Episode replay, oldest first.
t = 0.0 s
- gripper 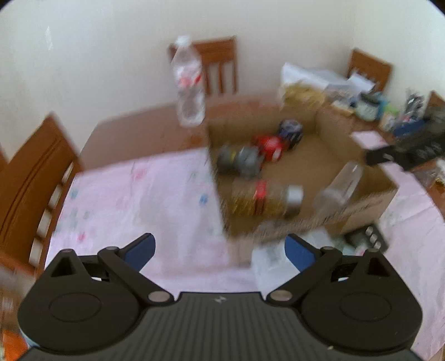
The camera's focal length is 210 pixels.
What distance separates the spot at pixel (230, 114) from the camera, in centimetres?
around 53.0 centimetres
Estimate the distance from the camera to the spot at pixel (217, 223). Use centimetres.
around 29.7 centimetres
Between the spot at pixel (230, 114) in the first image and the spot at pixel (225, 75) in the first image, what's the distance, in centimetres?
around 76.7 centimetres
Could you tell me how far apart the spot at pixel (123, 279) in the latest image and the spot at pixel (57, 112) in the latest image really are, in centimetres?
around 154.1 centimetres
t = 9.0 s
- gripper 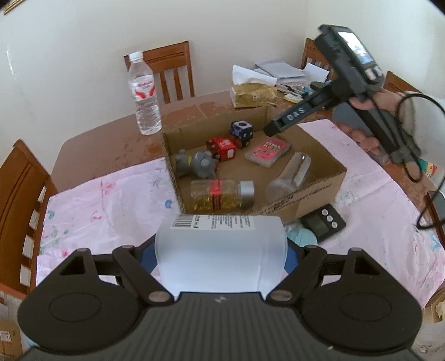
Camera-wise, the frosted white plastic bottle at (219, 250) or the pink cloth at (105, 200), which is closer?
the frosted white plastic bottle
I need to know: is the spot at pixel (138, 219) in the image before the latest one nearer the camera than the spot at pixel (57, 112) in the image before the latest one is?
yes
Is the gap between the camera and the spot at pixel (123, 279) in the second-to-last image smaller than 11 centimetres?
yes
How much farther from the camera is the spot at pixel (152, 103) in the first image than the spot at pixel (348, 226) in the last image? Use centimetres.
89.7 centimetres
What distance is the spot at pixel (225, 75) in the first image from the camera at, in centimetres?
around 112.7 centimetres
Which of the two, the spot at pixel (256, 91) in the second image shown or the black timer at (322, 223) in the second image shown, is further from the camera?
the spot at pixel (256, 91) in the second image shown
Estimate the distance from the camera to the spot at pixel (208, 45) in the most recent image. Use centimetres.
around 107.8 centimetres
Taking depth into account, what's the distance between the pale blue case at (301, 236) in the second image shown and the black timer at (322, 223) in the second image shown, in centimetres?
around 5.5 centimetres
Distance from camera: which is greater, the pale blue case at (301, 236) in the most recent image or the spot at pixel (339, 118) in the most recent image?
the pale blue case at (301, 236) in the most recent image
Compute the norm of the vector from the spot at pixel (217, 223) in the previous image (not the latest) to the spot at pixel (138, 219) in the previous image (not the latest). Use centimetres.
around 12.3 centimetres
